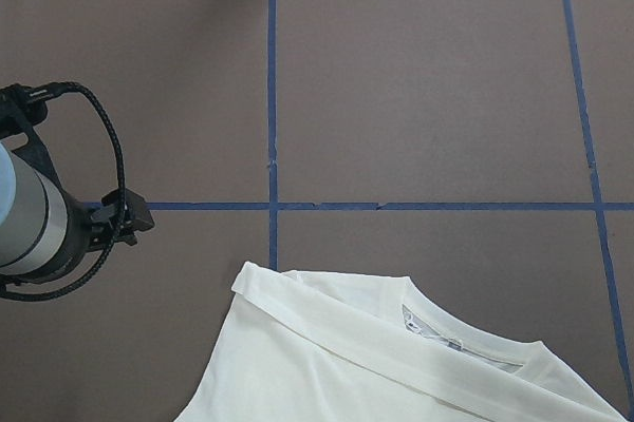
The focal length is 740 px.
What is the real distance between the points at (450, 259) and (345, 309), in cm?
14.9
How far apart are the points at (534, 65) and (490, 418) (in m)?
0.485
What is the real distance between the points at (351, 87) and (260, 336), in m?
0.367
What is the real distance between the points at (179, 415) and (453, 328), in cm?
32.3
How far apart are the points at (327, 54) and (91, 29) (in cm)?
31.6
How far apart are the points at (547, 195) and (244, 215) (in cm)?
37.3
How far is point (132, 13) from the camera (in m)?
0.999
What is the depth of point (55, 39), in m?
0.983
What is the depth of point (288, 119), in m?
0.941
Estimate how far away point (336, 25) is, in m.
0.996
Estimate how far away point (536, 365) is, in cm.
82.2
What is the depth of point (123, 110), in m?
0.944
